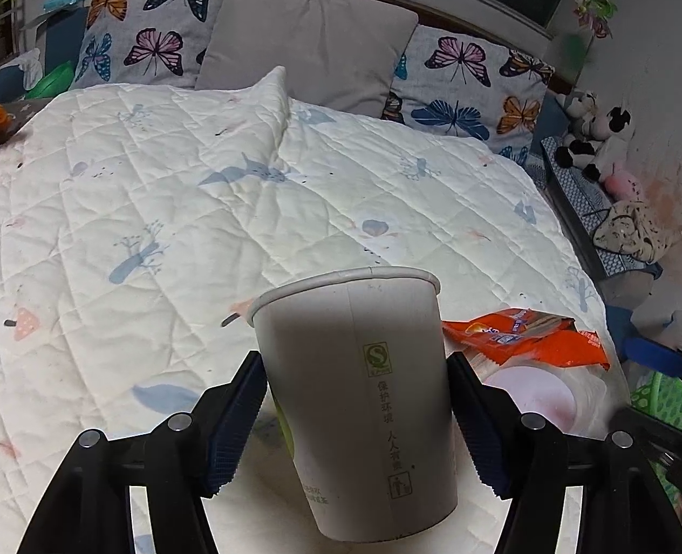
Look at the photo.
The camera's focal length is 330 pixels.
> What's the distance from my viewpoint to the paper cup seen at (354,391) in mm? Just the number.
88
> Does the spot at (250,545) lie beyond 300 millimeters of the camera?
no
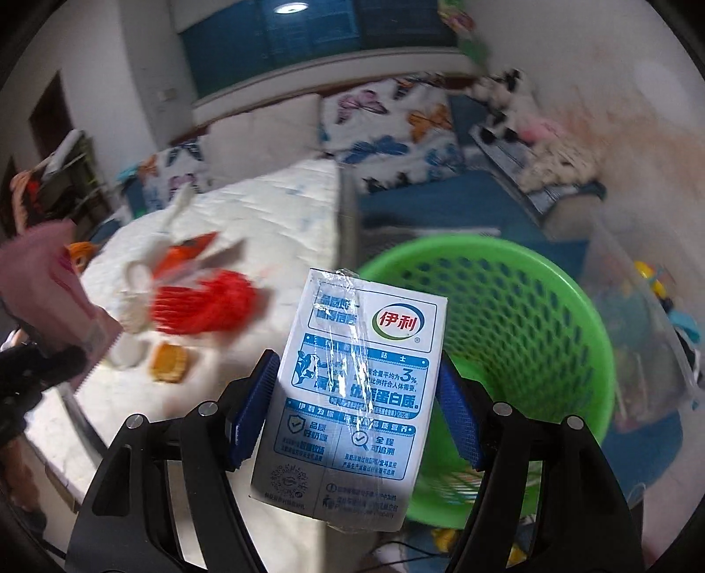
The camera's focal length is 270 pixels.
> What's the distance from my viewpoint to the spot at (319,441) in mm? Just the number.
85
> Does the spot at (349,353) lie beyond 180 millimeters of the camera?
no
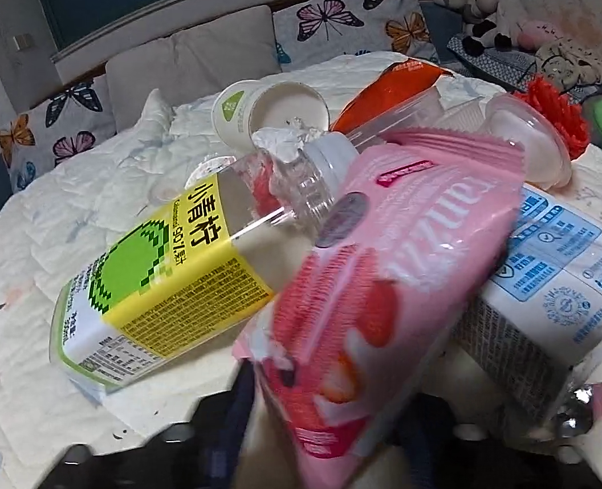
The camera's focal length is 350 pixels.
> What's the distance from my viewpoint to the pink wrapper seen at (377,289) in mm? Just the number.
83
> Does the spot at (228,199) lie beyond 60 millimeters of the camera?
yes
